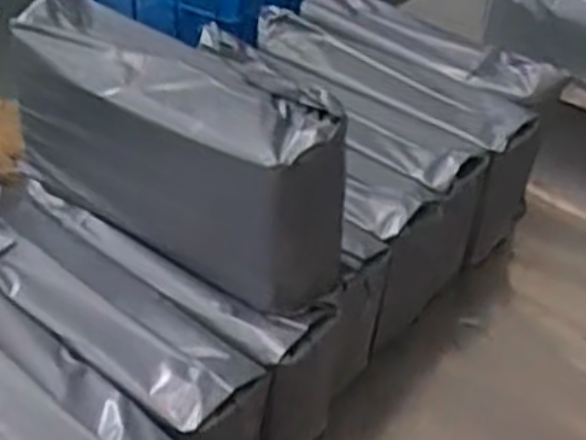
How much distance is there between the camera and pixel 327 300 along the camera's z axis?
80.0cm

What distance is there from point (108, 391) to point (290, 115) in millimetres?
250

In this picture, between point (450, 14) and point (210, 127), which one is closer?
point (210, 127)

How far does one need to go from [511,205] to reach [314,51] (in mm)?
275

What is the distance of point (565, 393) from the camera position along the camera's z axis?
94.6 centimetres

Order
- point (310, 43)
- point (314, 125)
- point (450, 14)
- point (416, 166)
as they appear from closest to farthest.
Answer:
point (314, 125) → point (416, 166) → point (310, 43) → point (450, 14)

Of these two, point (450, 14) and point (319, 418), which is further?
point (450, 14)

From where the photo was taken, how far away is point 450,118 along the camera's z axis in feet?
3.244

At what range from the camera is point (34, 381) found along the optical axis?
28.17 inches

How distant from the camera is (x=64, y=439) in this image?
0.682 metres

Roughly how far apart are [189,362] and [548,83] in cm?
50.9

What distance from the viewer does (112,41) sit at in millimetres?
775

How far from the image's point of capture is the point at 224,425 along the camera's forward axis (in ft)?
2.364

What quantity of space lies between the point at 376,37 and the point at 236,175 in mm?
397

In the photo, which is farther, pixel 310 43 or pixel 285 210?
pixel 310 43

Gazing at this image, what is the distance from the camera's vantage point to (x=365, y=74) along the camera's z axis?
103.1 centimetres

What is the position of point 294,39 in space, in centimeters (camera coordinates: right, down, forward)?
(0.1, -19.7, 105.8)

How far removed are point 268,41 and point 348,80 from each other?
10.0 cm

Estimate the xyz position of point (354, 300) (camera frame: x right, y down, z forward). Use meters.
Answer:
(0.052, 0.069, 0.828)

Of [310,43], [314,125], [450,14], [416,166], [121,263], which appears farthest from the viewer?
[450,14]

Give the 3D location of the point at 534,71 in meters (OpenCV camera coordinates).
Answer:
(0.249, -0.153, 1.021)

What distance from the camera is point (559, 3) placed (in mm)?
1182

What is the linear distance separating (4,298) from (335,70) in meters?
0.447
